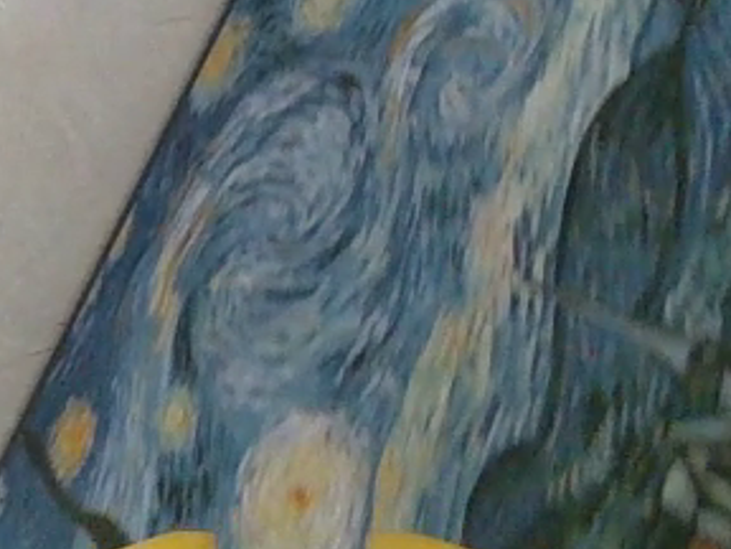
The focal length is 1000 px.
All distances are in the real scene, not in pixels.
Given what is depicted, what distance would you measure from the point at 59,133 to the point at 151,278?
1.18 inches

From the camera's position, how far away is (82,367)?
0.558 ft

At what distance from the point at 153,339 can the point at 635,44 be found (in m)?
0.086

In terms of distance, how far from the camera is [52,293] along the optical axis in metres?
0.177

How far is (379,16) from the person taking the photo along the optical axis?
142mm

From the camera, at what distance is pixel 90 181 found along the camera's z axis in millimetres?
173

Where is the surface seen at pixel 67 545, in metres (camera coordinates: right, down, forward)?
(-0.047, 0.043, 0.157)

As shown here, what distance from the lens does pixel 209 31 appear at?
17.5 cm

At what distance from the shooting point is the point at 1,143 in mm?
160

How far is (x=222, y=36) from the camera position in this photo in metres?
0.172

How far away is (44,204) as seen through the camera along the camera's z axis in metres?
0.169

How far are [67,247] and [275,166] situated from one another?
0.049 m

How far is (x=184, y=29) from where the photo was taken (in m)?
0.172

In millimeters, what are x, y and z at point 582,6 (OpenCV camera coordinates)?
(25, -31, 117)

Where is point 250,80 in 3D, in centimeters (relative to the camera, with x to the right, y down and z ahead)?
(-1.9, -3.2, 16.0)
